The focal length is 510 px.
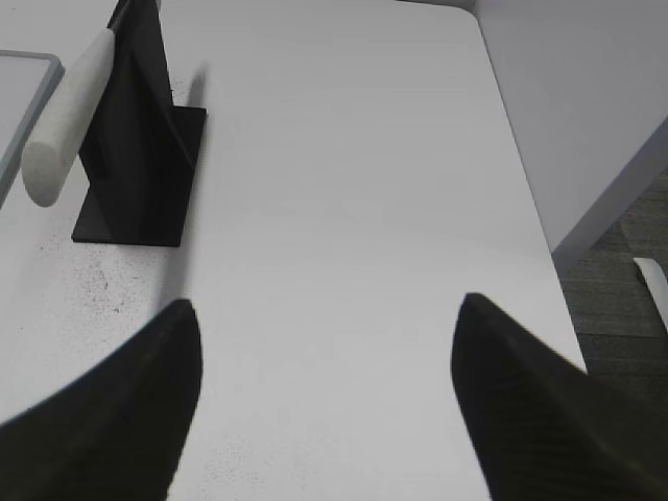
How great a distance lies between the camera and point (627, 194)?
1.247 ft

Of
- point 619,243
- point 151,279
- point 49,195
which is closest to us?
point 49,195

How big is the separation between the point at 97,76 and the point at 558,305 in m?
0.36

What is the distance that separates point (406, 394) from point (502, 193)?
0.702 ft

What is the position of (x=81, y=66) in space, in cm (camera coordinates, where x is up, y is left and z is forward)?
(9.3, 14.3, 29.1)

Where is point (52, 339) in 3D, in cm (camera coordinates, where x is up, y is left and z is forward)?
(-7.2, 18.8, 34.2)

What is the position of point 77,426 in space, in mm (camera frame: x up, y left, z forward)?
(-27, 35, 71)

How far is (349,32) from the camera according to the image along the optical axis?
58.5 cm

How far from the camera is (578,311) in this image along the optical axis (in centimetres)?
111.5

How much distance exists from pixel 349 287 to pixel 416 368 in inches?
3.06

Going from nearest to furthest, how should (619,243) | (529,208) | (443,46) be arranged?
(529,208) → (443,46) → (619,243)

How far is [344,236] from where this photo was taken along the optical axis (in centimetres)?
41.9

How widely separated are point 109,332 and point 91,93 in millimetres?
160

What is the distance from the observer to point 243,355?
1.153 feet

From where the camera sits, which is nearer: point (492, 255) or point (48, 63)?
point (492, 255)

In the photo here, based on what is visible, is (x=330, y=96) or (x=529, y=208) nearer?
(x=529, y=208)

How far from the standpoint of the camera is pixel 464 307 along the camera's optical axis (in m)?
0.11

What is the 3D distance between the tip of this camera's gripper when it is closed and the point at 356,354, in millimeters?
249

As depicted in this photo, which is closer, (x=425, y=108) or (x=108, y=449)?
(x=108, y=449)

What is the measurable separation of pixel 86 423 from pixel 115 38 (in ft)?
1.04

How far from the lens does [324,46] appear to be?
1.851 feet

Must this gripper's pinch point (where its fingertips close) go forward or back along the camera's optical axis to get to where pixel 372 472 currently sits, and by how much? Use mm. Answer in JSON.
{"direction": "forward", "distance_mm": 197}

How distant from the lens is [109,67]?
0.31 meters

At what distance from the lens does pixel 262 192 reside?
1.431 feet

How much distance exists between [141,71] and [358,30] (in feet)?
1.00

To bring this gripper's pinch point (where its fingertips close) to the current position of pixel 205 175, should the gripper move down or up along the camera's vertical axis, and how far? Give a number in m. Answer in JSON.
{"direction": "up", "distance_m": 0.073}

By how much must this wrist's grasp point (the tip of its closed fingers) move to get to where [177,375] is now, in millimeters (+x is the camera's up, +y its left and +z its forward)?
(-3, 30, -20)
